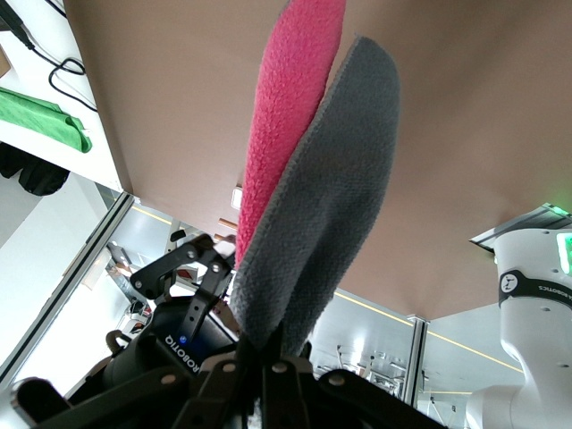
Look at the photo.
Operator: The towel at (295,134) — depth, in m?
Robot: It's roughly 0.158 metres from the lens.
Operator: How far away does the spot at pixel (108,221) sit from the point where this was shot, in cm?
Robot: I'd estimate 112.0 centimetres.
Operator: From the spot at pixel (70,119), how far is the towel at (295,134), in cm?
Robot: Close to 97.6 centimetres.
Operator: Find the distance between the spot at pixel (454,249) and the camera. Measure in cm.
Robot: About 83.1 centimetres from the camera.
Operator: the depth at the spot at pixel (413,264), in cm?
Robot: Approximately 95.9 centimetres.
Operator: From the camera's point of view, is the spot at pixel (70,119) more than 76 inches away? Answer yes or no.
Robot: no
